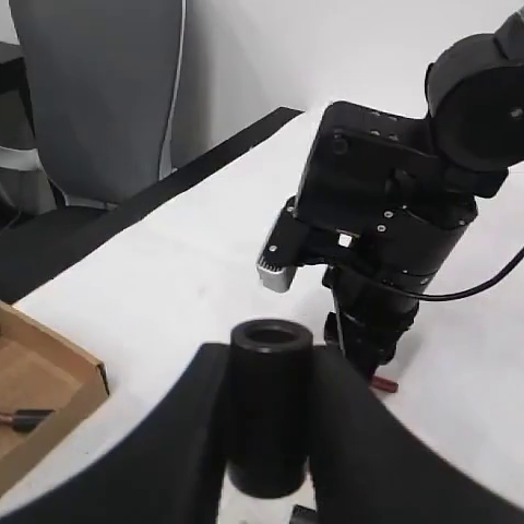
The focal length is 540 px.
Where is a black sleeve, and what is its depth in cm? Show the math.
Pixel: (269, 406)
Edges: (260, 498), (272, 319)
Size in pixels = √((272 - 260)² + (498 - 319)²) = 179 px
Actual size ≈ 3.7 cm
Distance = focal length · actual size / size in pixels = 540 · 3.7 / 179 = 11.2 cm
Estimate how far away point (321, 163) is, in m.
0.311
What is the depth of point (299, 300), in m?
0.537
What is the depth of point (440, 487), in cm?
6.7
